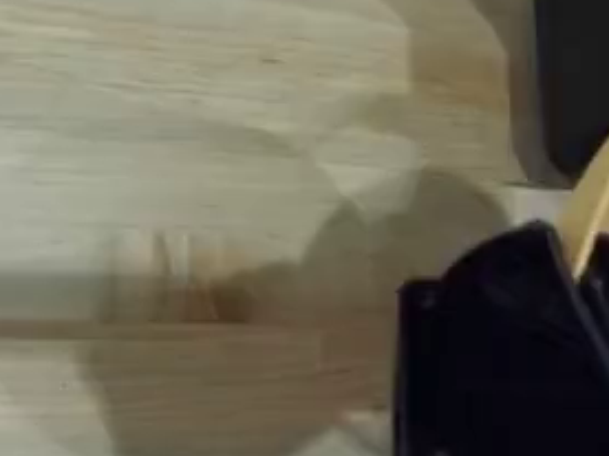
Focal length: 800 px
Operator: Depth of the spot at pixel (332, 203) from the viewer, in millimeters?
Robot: 451
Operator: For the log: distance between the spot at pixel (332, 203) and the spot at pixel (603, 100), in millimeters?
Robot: 156
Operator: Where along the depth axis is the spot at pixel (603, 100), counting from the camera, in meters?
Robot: 0.403
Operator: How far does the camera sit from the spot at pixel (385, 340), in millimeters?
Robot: 449
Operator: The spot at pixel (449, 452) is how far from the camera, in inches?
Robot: 4.9
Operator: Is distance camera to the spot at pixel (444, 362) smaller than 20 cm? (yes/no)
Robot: Yes.
